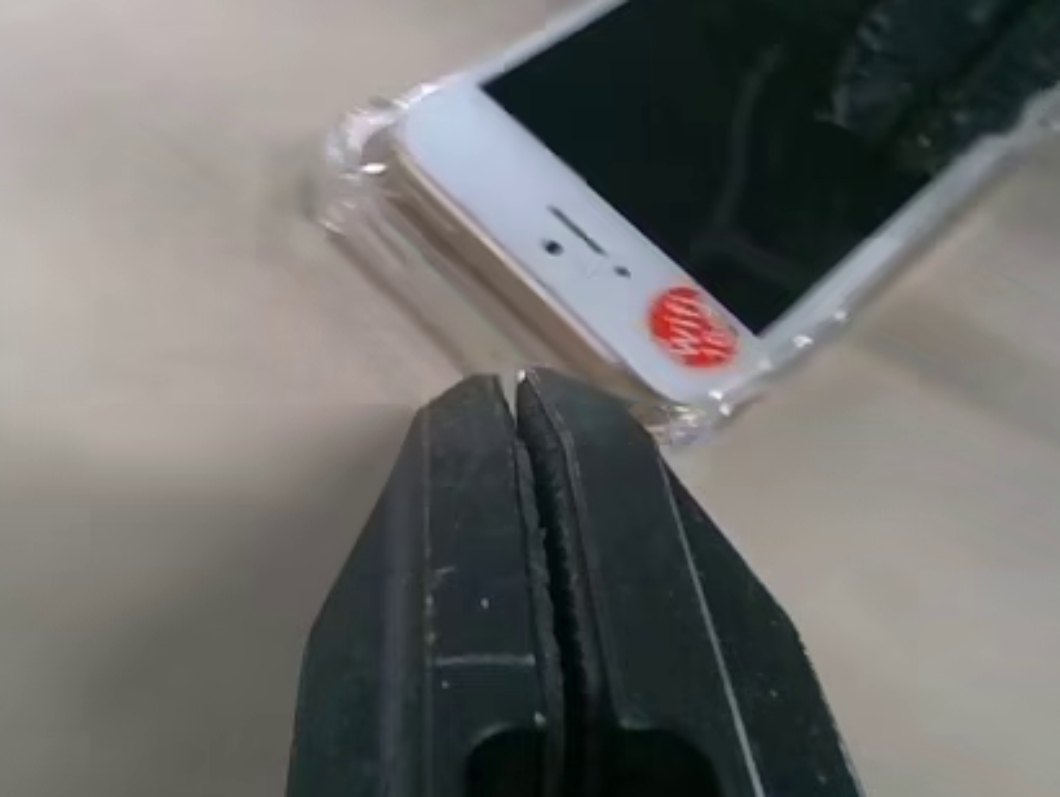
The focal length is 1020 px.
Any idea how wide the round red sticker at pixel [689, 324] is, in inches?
0.4
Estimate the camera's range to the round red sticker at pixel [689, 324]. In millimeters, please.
118
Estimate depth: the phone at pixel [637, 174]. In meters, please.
0.126
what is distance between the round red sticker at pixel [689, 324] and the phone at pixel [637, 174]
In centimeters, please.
2.1
